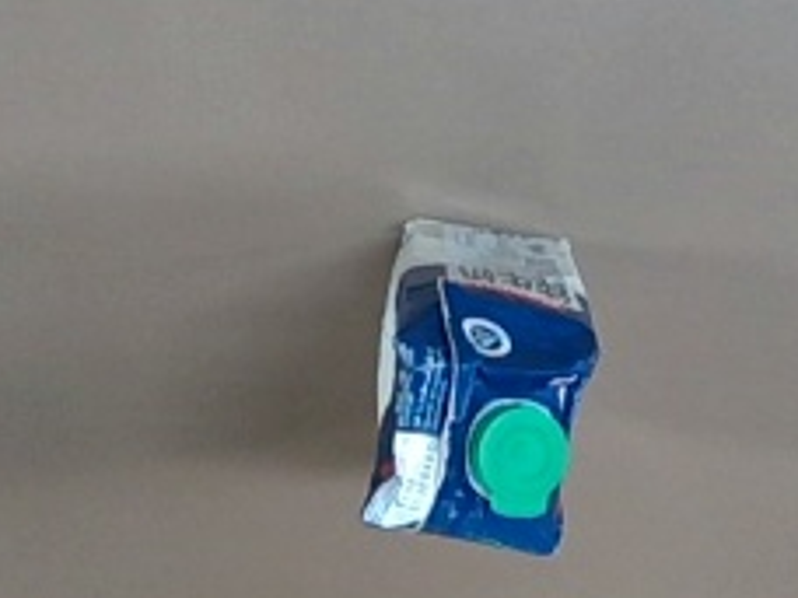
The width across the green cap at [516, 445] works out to 0.030 m.
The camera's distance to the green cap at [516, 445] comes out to 0.426 m.
